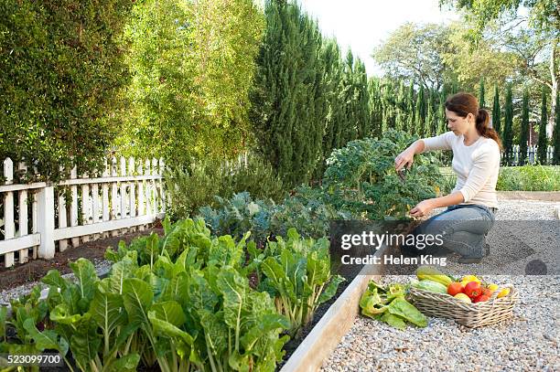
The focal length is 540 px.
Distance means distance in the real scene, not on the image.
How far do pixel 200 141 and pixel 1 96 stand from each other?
5634 millimetres

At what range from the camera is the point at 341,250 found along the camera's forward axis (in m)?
4.82

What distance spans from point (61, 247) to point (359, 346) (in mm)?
4522

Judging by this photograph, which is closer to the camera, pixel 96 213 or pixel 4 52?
pixel 4 52

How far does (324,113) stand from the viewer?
11703mm

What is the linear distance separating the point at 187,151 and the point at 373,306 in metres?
5.94

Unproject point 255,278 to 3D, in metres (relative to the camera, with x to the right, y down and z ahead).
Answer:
(-0.18, 0.67, 3.92)

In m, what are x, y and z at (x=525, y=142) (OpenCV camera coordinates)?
(10.40, -1.86, 22.97)

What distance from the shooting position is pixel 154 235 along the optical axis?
3.00m

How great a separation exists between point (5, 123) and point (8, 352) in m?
3.78

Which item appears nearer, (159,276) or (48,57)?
(159,276)

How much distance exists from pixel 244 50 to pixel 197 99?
7.89 feet

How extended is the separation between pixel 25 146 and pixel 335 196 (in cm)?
334

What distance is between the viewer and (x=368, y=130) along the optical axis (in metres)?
15.1

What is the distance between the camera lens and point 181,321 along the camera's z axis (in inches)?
78.4

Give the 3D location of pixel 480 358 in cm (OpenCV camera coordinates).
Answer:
(110, 94, 296)

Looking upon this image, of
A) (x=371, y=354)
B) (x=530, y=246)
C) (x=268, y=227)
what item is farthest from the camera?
(x=530, y=246)

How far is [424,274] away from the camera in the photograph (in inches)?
163

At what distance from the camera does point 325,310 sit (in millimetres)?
3613

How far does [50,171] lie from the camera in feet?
19.6

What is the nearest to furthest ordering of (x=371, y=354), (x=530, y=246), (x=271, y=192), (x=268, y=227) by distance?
1. (x=371, y=354)
2. (x=268, y=227)
3. (x=530, y=246)
4. (x=271, y=192)

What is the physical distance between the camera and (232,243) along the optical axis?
298 cm
